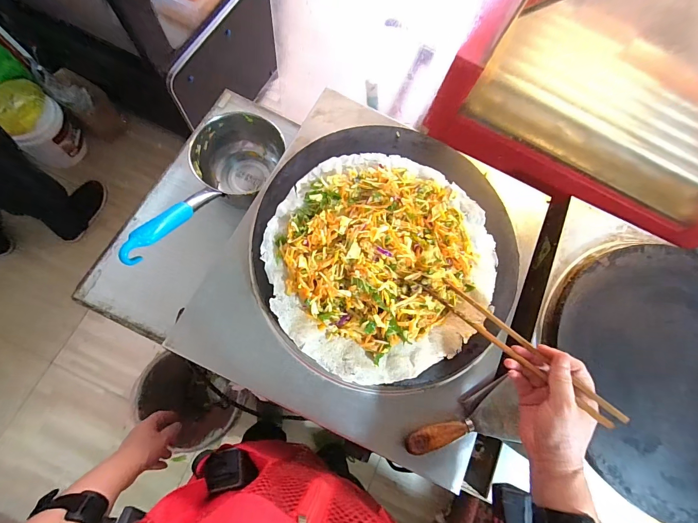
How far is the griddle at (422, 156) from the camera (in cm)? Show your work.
Endpoints: (250, 257), (518, 257)
Actual size: about 39.1 cm
Size in the image = 518 - 250 = 268 px
Focal length: about 320 px
Depth = focal length * actual size / size in the image = 320 * 39.1 / 268 = 46.7 cm
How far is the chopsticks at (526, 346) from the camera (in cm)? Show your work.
Endpoints: (430, 287), (614, 427)
Actual size: about 28.2 cm
Size in the image = sqrt((614 - 430)^2 + (427 - 287)^2) = 231 px
Depth = focal length * actual size / size in the image = 320 * 28.2 / 231 = 39.1 cm
